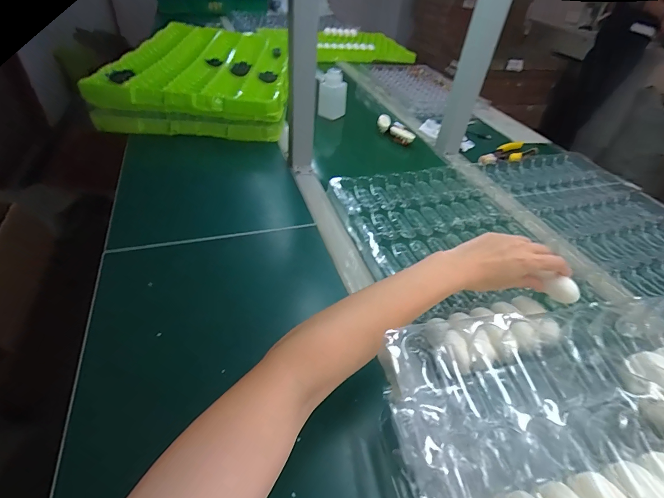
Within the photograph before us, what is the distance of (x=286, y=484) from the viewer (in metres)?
0.283

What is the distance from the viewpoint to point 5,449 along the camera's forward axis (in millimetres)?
702

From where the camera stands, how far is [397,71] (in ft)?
3.762

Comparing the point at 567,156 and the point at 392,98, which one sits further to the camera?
the point at 392,98

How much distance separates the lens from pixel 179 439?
8.20 inches

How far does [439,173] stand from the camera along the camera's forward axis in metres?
0.671

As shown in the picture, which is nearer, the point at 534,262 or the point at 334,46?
the point at 534,262

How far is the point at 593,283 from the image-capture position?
1.596 ft

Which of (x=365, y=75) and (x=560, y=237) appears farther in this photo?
(x=365, y=75)

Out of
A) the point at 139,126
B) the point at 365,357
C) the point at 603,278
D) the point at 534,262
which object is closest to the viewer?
the point at 365,357

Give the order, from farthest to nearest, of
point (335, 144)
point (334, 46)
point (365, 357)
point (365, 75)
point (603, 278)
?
point (334, 46) > point (365, 75) > point (335, 144) > point (603, 278) > point (365, 357)

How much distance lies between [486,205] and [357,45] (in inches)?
43.40

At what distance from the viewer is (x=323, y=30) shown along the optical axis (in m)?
1.563

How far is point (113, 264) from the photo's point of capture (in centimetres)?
45.3

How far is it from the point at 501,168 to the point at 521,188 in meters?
0.079

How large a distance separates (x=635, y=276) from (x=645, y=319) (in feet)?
0.719

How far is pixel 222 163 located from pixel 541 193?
0.695 meters

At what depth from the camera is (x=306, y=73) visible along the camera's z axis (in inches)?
22.41

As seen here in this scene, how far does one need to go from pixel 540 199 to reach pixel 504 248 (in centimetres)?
35.2

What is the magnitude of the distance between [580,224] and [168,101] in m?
0.820

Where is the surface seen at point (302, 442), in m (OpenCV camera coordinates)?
(-0.026, 0.174, 0.311)

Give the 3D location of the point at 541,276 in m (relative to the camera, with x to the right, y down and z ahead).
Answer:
(0.241, 0.032, 0.398)

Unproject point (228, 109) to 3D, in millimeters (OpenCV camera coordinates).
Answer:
(-215, -290, 723)
